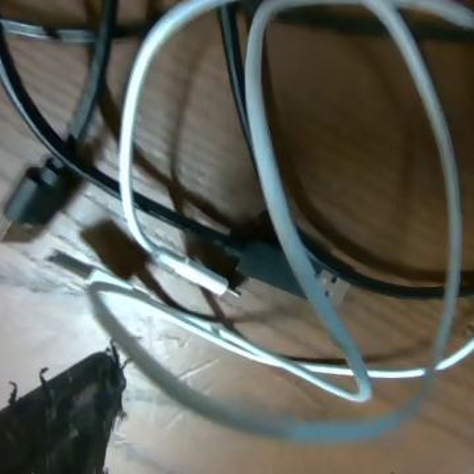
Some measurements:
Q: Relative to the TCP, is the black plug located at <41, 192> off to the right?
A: no
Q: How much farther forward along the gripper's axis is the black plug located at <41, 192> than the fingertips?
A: 5.9 centimetres
